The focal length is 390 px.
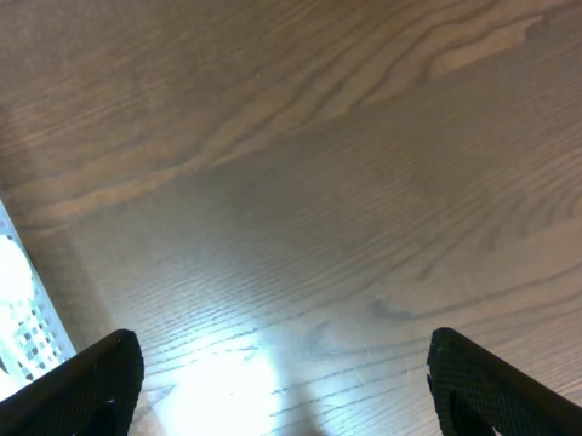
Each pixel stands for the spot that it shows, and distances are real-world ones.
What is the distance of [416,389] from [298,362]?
0.125 meters

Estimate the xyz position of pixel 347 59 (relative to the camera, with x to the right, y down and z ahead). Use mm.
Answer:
(52, -146, 362)

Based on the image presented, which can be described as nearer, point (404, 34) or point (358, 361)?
point (404, 34)

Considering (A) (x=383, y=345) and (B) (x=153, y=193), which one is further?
(A) (x=383, y=345)

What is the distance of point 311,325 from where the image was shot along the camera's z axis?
38.7cm

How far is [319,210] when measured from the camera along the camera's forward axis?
14.77 inches

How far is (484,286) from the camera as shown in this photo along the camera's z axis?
0.399 metres

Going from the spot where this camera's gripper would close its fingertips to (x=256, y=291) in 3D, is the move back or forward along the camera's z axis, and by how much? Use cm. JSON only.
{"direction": "forward", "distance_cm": 28.3}

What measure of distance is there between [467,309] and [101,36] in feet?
1.416

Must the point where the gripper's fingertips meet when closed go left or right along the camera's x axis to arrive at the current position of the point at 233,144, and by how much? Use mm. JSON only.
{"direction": "left", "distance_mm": 50}

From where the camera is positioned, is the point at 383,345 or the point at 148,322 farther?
the point at 383,345

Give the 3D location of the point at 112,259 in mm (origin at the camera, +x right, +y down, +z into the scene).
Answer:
(-167, 39, 362)

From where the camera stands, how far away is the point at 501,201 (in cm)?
39.1

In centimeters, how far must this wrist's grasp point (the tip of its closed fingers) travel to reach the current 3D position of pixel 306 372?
32.0

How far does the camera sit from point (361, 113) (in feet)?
1.210

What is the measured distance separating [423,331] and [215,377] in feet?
0.696

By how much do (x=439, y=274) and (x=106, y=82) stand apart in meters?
0.362

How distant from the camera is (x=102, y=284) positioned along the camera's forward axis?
0.364 m

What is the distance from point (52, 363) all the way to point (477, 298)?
1.314 feet

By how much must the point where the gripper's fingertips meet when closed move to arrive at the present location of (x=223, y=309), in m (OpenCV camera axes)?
(-0.061, 0.054, 0.282)

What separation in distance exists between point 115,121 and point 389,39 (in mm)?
262

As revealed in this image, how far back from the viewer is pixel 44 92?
340mm

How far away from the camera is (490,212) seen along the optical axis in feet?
1.283

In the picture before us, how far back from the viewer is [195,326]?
0.376 meters

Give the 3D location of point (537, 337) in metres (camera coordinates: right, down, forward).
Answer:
(0.253, 0.123, 0.410)
